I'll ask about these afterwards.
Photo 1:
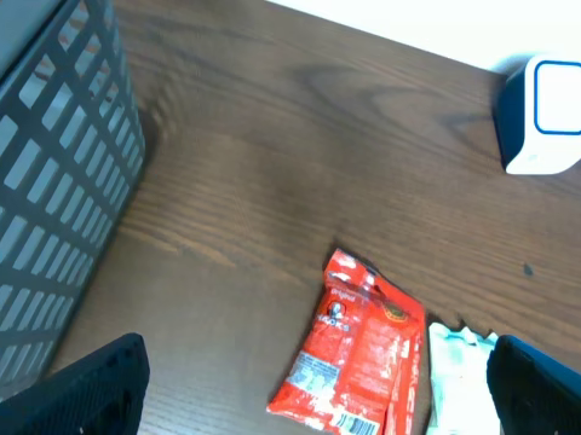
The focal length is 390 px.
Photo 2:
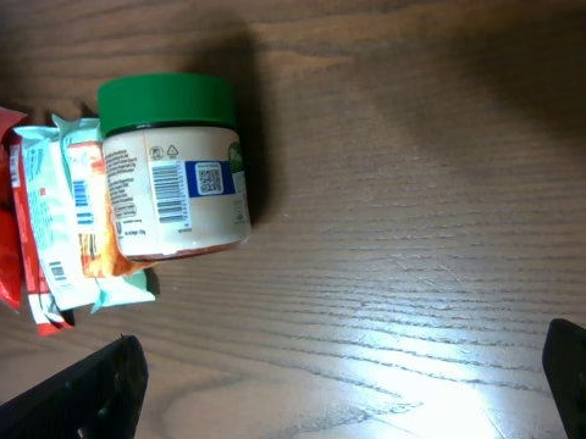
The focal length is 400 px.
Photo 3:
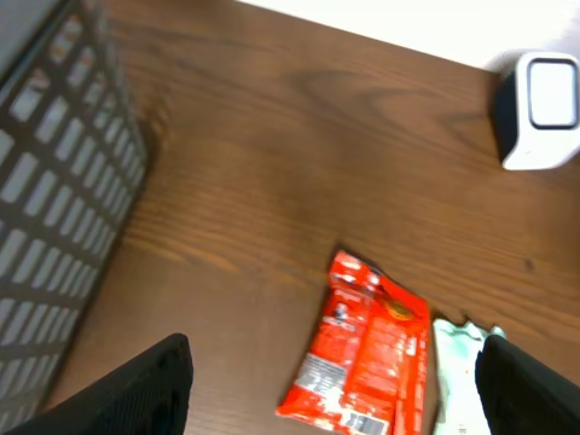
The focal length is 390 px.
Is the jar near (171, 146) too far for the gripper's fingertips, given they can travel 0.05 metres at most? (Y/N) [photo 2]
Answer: Y
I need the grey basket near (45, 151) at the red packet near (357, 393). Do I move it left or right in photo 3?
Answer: right
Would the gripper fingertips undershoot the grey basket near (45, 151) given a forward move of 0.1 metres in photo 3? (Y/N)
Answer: Y
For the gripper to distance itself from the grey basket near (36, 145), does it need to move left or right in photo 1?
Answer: right
